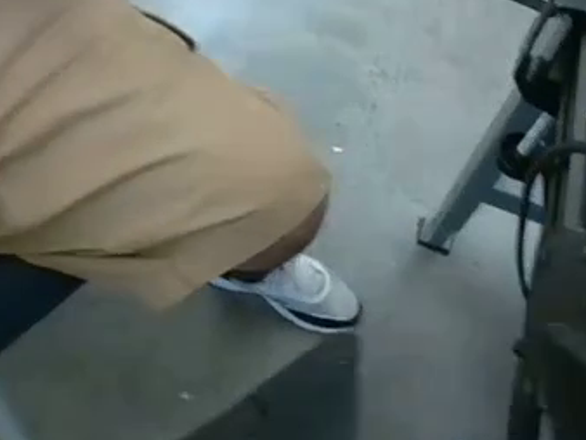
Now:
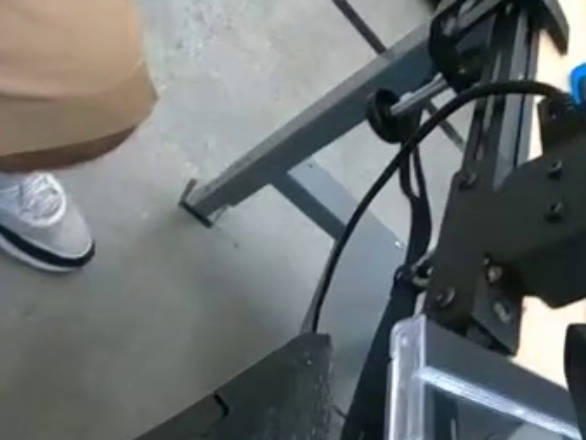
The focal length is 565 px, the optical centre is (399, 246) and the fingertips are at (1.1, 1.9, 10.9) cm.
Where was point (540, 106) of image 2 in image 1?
[584, 166]
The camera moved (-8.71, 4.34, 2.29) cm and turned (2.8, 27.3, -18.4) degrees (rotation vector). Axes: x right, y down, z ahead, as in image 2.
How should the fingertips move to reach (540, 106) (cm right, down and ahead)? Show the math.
In image 1: (584, 166)
Lens distortion: small
Without the rotation = (584, 166) rotated by (-2.8, -27.3, 18.4) degrees = (323, 214)
Shift in x = 323 - 540 = -217 px
Pixels from centre = 323 - 399 = -76 px
Depth = (focal length * move right - pixels from centre * move ahead) / shift = (565 * (-8.71) - (-76) * 2.29) / (-217) = (-4921.15 - (-174.04)) / (-217) = -4747.11 / (-217) = 21.9 cm
Right of the camera = (x - centre x) * depth / focal length = (540 - 399) * 21.9 / 565 = 5.5 cm
Down from the camera = (y - centre y) * depth / focal length = (106 - 246) * 21.9 / 565 = -5.4 cm
Offset = (right, down, depth) - fingertips = (5.5, -5.4, 21.9) - (1.1, 1.9, 10.9) = (4.4, -7.3, 11.0) cm
Would the fingertips close on that exact spot? no
